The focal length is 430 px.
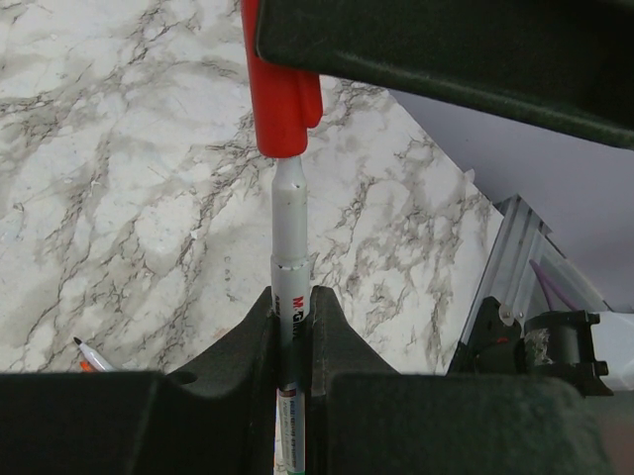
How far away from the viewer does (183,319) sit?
14.06 inches

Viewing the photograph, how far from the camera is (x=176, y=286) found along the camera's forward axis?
1.191ft

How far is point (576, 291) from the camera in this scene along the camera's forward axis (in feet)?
2.287

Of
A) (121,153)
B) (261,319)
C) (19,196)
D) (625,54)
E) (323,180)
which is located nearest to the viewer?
(625,54)

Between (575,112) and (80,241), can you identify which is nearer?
(575,112)

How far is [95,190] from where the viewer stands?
14.02 inches

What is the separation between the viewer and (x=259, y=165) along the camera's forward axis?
0.453 m

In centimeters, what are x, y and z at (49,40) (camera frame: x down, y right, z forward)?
(-17.5, -23.8, 38.1)

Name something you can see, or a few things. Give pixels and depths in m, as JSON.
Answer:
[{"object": "red pen cap", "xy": [284, 99], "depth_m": 0.083}]

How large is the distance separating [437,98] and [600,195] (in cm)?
66.5

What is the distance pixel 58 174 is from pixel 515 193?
631mm

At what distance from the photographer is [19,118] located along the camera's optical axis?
0.345 m

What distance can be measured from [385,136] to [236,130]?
0.220 meters

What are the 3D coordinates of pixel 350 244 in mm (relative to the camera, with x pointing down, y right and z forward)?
(8, 37, 481)

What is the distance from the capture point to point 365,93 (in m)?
0.588

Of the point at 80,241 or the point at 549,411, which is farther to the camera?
the point at 80,241

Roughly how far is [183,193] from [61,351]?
0.540 ft

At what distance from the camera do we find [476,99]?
8.4 centimetres
